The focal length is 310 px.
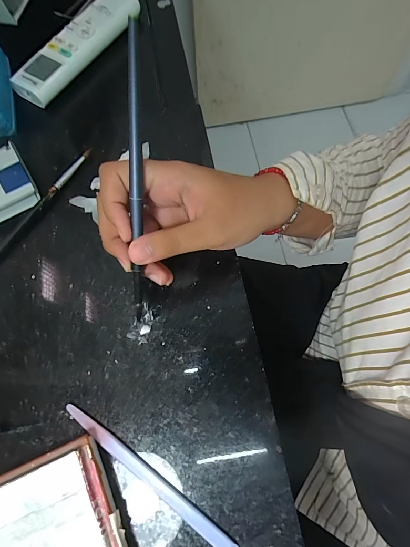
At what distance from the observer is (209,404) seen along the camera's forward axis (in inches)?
8.28

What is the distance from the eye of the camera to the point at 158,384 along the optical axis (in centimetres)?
21.5

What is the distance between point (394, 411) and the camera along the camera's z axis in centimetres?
19.2

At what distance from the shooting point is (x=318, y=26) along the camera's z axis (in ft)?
3.060

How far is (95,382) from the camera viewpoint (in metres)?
0.217

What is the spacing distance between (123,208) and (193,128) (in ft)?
0.503

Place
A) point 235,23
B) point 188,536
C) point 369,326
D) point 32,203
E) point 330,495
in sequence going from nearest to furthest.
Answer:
point 188,536
point 369,326
point 32,203
point 330,495
point 235,23

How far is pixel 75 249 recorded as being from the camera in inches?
10.03

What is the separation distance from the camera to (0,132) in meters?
0.306

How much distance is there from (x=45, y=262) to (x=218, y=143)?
120.0 cm

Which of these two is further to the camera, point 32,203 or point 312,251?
point 312,251

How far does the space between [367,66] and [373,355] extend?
4.409ft

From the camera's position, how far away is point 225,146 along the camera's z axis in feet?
4.368

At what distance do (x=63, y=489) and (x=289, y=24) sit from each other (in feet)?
3.741

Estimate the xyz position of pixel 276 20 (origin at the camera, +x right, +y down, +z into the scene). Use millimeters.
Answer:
(191, -682, 875)

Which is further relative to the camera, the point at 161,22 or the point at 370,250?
the point at 161,22

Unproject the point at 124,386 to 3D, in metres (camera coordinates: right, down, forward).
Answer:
(-0.058, 0.082, 0.215)

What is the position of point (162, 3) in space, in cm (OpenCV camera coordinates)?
(-5.2, -32.6, 39.0)

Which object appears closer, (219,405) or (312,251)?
(219,405)

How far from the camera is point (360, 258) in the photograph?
0.774ft

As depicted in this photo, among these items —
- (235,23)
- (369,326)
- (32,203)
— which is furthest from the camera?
(235,23)

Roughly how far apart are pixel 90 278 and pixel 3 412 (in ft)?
0.372

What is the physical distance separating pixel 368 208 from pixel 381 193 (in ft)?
0.045
